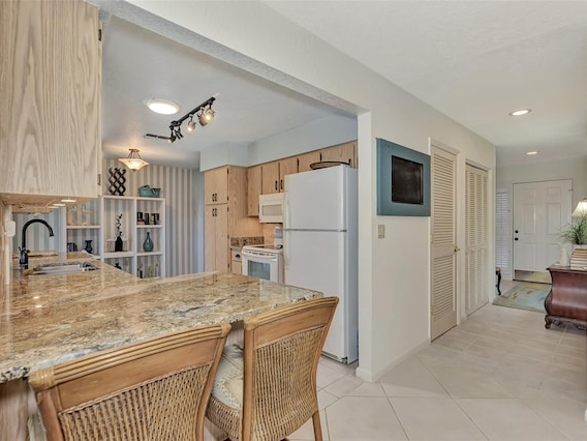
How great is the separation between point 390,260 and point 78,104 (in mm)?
2275

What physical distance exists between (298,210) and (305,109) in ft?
3.37

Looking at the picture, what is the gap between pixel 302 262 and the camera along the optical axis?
116 inches

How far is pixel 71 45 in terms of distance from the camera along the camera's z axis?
1178 millimetres

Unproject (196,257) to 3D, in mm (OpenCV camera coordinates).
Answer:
(-1988, 754, 6355)

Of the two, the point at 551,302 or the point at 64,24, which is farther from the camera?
the point at 551,302

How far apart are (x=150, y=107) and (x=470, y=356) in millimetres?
3621

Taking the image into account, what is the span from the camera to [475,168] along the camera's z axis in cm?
424

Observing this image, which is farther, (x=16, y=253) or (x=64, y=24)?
(x=16, y=253)

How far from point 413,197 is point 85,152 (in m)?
2.50

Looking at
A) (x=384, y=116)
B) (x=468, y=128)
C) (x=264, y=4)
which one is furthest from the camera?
(x=468, y=128)

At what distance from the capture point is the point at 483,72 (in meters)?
2.43

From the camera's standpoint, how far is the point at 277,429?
1120 mm

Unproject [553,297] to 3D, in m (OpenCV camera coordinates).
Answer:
(2.86, 0.85, 3.49)

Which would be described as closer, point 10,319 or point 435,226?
point 10,319

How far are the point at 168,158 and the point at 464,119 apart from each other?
4440mm

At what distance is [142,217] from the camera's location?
537 centimetres

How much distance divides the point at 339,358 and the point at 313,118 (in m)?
2.42

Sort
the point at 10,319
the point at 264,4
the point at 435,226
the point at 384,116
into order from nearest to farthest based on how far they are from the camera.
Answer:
the point at 10,319 < the point at 264,4 < the point at 384,116 < the point at 435,226

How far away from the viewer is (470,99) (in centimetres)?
295

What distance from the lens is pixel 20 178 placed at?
1071mm

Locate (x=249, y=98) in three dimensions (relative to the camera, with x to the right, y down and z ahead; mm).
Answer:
(-402, -1107, 2832)

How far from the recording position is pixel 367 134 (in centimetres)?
241
